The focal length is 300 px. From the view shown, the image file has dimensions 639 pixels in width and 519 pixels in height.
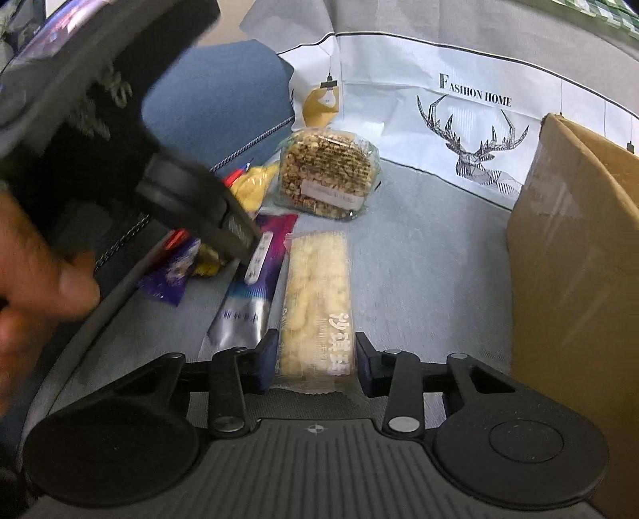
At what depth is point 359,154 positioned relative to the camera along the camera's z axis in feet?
0.744

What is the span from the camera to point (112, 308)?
0.193 metres

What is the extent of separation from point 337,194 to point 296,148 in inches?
2.08

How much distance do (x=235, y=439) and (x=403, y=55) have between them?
1.666ft

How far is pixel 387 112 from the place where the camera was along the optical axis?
42.1cm

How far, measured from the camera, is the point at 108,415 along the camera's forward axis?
0.050 meters

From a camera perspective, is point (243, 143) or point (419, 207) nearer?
point (419, 207)

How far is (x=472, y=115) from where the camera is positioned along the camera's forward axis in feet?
1.246

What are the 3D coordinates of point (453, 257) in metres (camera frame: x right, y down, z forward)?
(0.114, -0.010, 0.232)

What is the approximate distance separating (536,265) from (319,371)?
165 mm

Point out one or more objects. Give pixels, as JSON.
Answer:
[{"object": "brown cardboard box", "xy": [579, 248]}, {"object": "clear-wrapped pale yellow puffed bar", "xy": [316, 296]}]

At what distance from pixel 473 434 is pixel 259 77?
1.288 feet

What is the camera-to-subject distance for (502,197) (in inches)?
11.73

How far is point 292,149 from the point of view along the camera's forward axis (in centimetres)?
23.4

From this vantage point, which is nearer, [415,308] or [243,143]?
[415,308]

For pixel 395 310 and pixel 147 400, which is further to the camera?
pixel 395 310

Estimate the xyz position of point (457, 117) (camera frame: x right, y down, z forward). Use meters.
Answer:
(0.220, -0.236, 0.388)

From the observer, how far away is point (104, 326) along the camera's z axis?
0.606 feet
